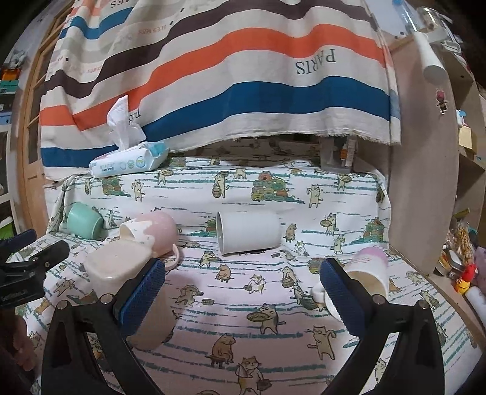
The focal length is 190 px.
If a push sent the mint cup seen at (85,222) sliding away from the white cup seen at (255,229), which direction would it head from the camera's viewpoint, right or left?
(1) right
(2) left
(2)
Which is horizontally closer to the image's left edge, the white cup seen at (255,229) or the mint cup seen at (85,222)?
(1) the white cup
(2) the mint cup
(2)
If the image is split into two equal columns numbered 0 and 1 from the left, which holds the tissue pack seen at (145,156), column 1 or column 0?
(1) column 1
(2) column 0
(2)
